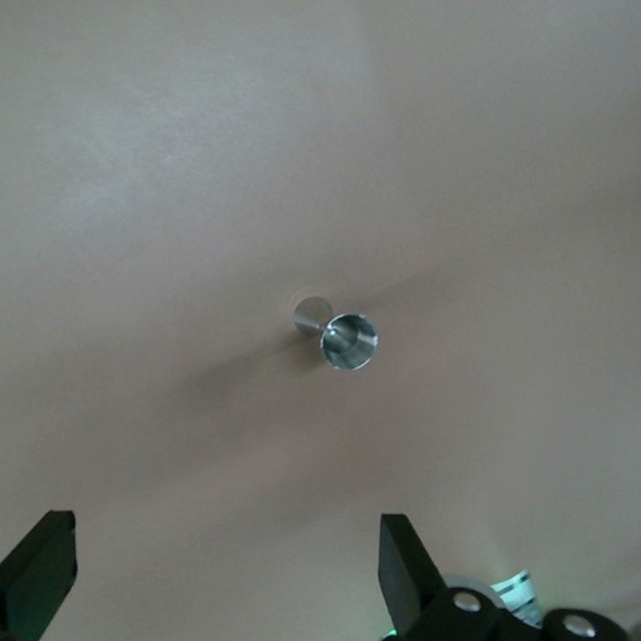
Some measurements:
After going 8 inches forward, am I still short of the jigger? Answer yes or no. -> Yes.
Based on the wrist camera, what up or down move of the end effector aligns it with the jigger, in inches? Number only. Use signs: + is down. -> -1.2
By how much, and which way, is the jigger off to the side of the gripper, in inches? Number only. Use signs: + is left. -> -3.2
